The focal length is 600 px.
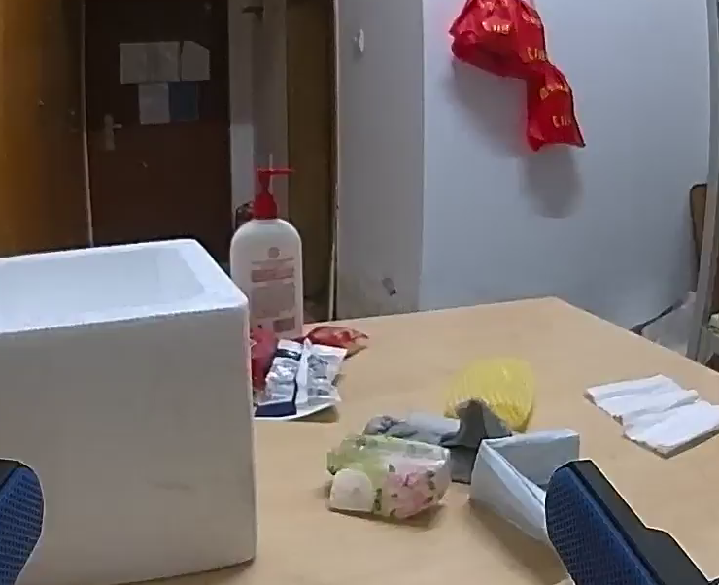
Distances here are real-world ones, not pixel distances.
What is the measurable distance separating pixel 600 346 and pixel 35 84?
2.149 meters

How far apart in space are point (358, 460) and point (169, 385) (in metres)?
0.159

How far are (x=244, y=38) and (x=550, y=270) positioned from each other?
9.739ft

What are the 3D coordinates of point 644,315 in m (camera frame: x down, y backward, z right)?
(0.098, -2.376, 1.234)

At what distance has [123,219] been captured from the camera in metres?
4.015

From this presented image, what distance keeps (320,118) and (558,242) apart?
1451 millimetres

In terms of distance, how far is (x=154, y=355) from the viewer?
0.269 metres

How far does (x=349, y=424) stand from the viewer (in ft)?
1.646

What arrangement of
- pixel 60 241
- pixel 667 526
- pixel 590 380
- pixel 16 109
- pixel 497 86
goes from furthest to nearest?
pixel 60 241
pixel 497 86
pixel 16 109
pixel 590 380
pixel 667 526

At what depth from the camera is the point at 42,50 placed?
2.035m

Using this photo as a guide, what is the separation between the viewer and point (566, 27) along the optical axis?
6.280 ft

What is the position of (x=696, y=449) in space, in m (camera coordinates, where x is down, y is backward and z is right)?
(0.132, -0.441, 0.291)

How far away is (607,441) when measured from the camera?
466 mm

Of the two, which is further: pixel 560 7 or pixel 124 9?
pixel 124 9

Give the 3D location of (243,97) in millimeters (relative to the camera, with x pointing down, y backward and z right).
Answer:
(-1410, -4107, -818)

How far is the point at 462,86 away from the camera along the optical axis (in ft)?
6.000

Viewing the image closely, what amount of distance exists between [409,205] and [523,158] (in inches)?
16.99

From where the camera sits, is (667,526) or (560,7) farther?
(560,7)

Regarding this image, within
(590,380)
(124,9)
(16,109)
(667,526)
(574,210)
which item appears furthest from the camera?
(124,9)

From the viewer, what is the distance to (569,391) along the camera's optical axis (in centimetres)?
56.3

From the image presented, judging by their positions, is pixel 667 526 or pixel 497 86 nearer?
pixel 667 526

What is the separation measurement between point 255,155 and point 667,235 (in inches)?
111.83

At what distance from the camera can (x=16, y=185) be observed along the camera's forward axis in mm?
1620
